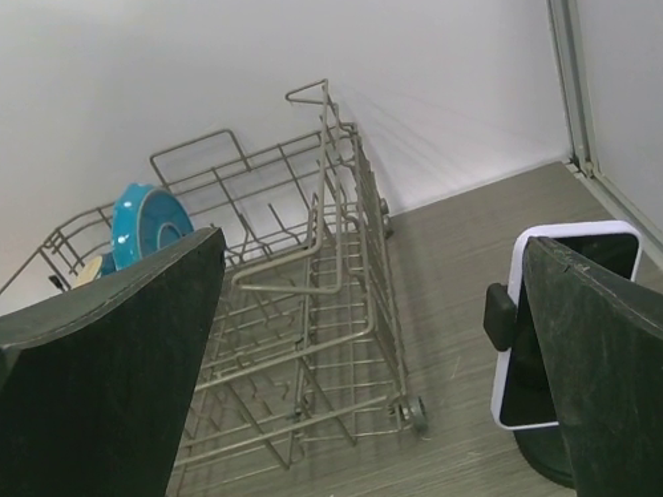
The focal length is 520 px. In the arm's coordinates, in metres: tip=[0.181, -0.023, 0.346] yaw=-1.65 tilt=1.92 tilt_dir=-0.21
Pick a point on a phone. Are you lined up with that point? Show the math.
Phone: at (610, 243)
Where the gripper would land if lowered vertically: below the image
Gap right in the image ~ 0.096 m
Gap up in the image ~ 0.113 m
Image right, in the arm's axes = (cos(yaw), sin(yaw)) = (cos(-1.65), sin(-1.65)) = (-0.079, -0.997)
Image up, in the arm's axes = (-sin(yaw), cos(yaw)) = (0.997, -0.079)
Move = gap right * image right + gap up * image up = 0.096 * (-0.079, -0.997) + 0.113 * (0.997, -0.079) = (0.105, -0.105) m
New position = tip + move = (0.181, -0.023) + (0.105, -0.105) = (0.286, -0.128) m
Length of the move = sqrt(0.105**2 + (-0.105)**2) = 0.148 m
Lined up (within 0.02 m)? 0.148 >= 0.02, so no
